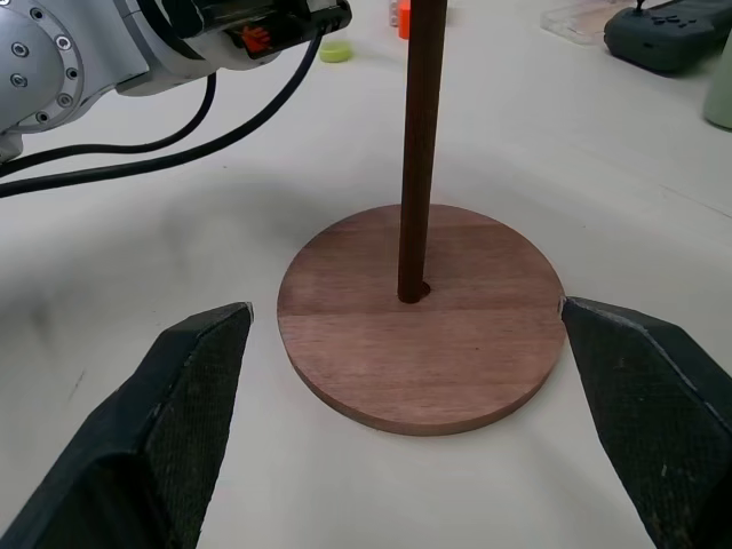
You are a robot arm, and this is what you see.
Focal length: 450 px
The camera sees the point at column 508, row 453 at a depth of 0.16 m.
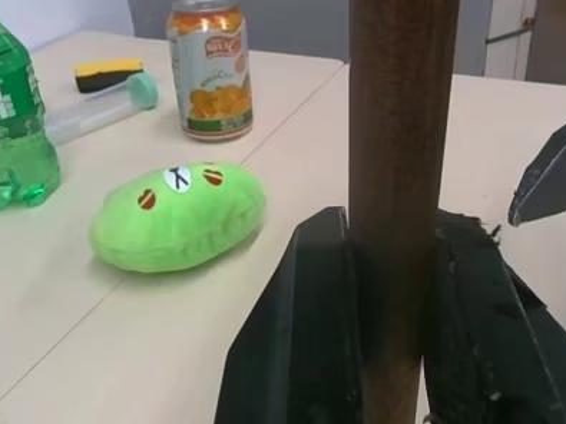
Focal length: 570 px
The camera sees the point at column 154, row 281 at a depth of 0.34 m.
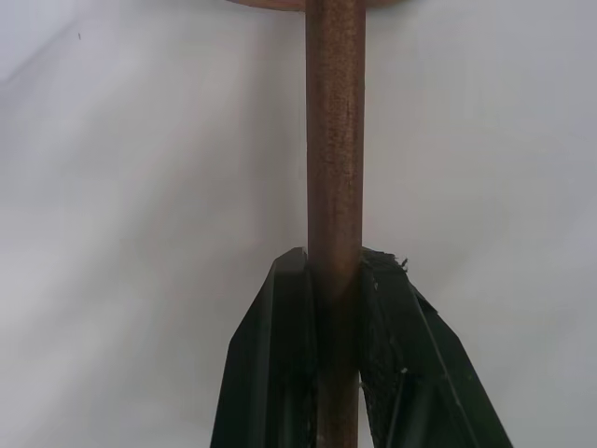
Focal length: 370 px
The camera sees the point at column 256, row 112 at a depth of 0.10 m.
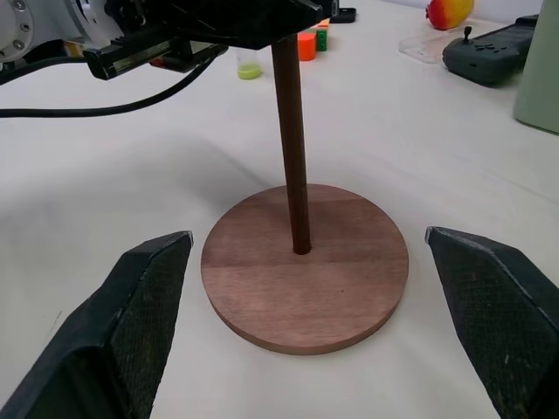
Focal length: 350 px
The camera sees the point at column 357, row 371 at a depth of 0.17 m.
